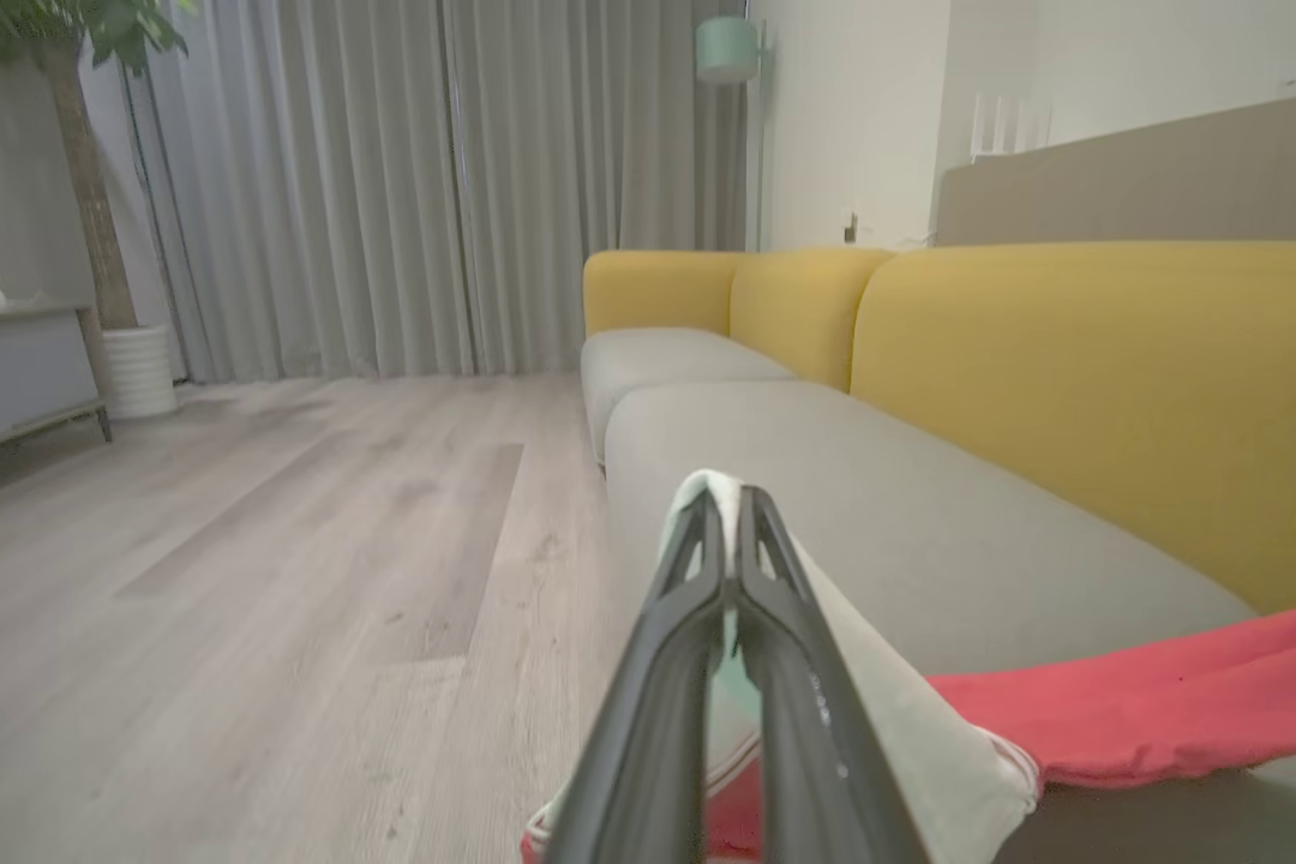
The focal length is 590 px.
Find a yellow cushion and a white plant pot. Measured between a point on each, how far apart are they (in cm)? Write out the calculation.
Yellow cushion: at (1235, 388), depth ≈ 59.5 cm
White plant pot: at (142, 397), depth ≈ 226.9 cm
Gap across the image ≈ 290.1 cm
Depth gap = 226.9 − 59.5 = 167.4 cm
Distance = √(gap across the image² + depth gap²) = √(290.1² + 167.4²) = 334.9 cm
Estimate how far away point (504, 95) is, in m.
2.90
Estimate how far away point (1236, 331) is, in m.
0.60
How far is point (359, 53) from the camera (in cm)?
270.0
